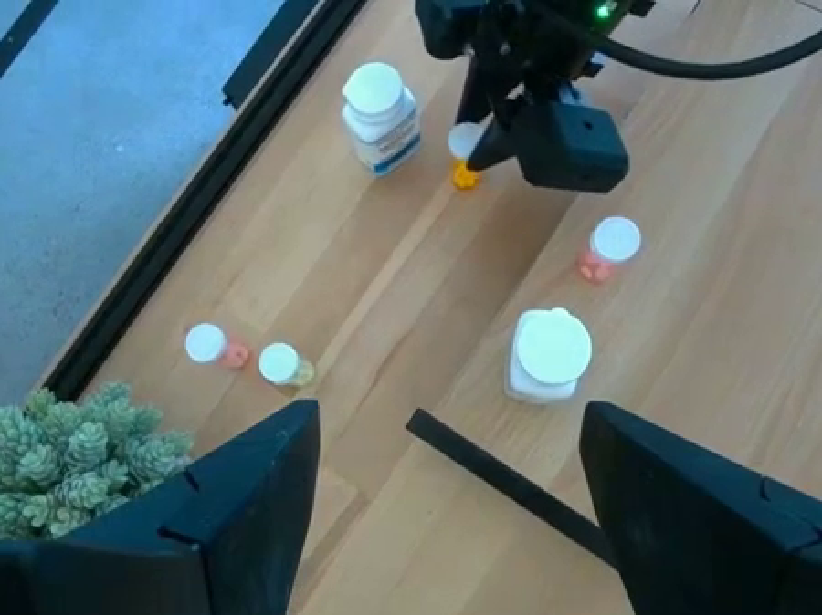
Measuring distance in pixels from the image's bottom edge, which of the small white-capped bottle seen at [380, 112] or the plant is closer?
the plant
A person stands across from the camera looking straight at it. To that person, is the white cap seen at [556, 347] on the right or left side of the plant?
left
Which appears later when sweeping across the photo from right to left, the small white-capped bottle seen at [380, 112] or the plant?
the plant
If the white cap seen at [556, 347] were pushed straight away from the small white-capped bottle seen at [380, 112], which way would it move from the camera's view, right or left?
right
